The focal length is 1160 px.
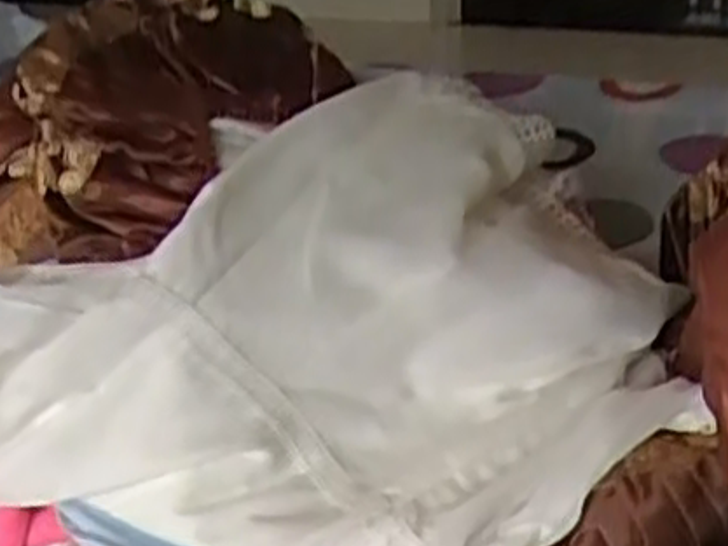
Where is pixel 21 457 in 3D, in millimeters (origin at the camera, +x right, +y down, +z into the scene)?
(-182, 98, 602)

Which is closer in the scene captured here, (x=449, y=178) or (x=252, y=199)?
(x=252, y=199)

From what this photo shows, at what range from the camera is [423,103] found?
30.14 inches

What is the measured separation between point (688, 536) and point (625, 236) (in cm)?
44.0

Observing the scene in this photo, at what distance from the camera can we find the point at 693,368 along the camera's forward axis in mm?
651

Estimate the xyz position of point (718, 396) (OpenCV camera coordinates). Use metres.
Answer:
(0.164, 0.058, 0.562)

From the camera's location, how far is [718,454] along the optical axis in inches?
24.16

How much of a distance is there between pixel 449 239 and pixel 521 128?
138mm

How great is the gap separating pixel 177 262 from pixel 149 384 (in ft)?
0.217

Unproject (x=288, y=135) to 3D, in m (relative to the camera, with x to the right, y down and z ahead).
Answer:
(-0.045, -0.082, 0.694)

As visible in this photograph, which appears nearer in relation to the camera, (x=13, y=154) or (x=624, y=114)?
(x=13, y=154)

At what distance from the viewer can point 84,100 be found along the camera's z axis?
2.174 ft

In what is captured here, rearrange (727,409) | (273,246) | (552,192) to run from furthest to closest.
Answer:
(552,192) > (273,246) > (727,409)

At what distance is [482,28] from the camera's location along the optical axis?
8.170ft

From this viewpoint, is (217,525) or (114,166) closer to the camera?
(217,525)

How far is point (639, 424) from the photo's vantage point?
635 mm

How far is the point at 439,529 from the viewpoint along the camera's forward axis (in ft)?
1.941

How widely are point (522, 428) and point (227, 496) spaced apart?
0.166m

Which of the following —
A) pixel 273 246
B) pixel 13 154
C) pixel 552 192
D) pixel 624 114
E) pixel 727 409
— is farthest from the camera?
pixel 624 114

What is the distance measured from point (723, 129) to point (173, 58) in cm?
72.7

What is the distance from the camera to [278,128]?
0.694 m

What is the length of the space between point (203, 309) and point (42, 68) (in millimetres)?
181

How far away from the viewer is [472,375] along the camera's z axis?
66.4cm
